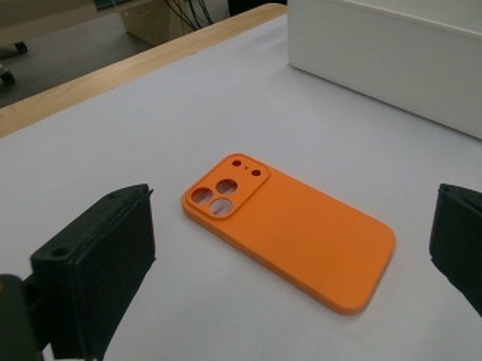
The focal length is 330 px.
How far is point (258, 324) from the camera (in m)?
0.195
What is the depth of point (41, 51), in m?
1.722
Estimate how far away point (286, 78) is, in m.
0.388
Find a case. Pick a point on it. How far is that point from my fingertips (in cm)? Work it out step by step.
Where the fingertips would meet: at (287, 199), depth: about 11.2 cm
Case: at (292, 226), depth: about 23.0 cm
Forward = object depth - fingertip depth = 23.0 - 11.2 = 11.8 cm
Right of the fingertips: about 1.5 cm
Down from the fingertips: about 2.6 cm
Total distance = sqrt(forward^2 + right^2 + down^2) = sqrt(11.8^2 + 1.5^2 + 2.6^2) = 12.2 cm
